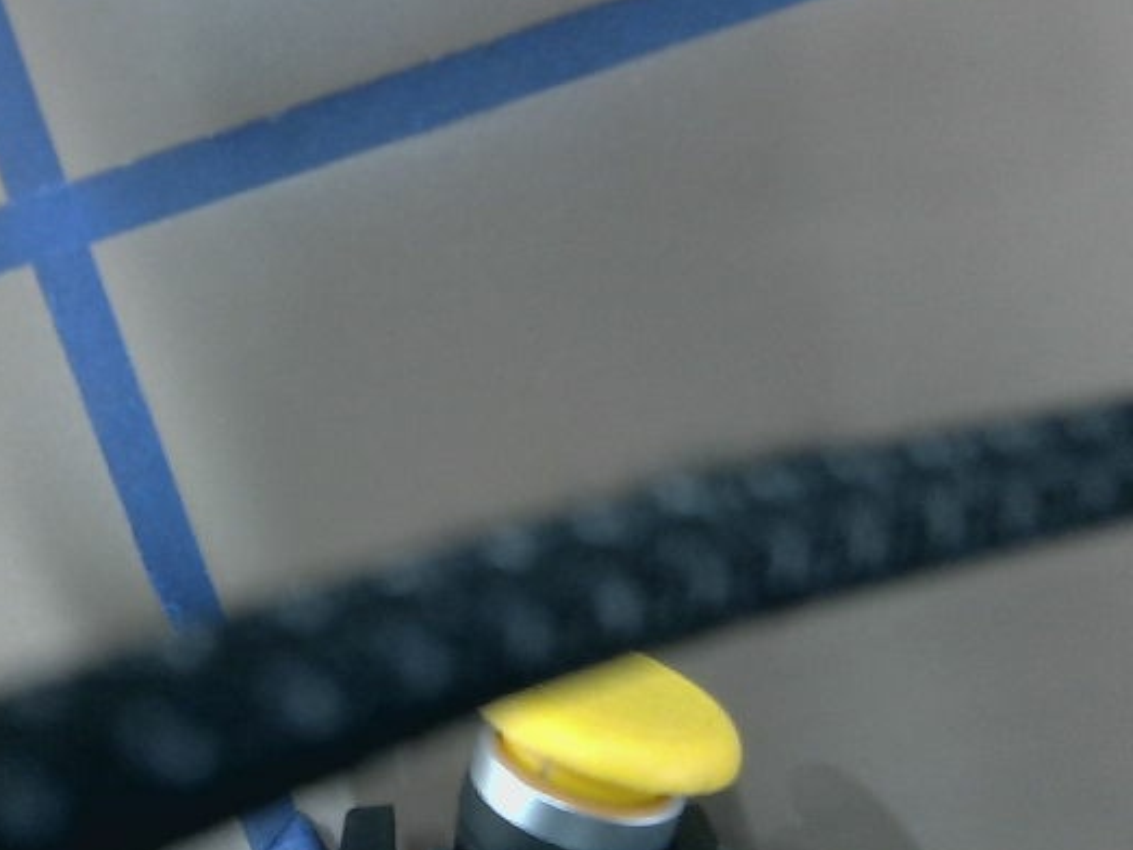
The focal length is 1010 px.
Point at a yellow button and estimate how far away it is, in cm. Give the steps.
Pixel: (624, 733)
Edge pixels: (523, 770), (722, 707)
Size in the image = √((722 - 523)² + (770 - 707)²) = 209 px
Physical size ≈ 2.9 cm
Distance from the camera = focal length · physical size / size in the image = 1010 · 2.9 / 209 = 14.0 cm
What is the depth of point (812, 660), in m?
0.174
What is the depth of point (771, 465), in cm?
17.0
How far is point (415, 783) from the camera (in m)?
0.176
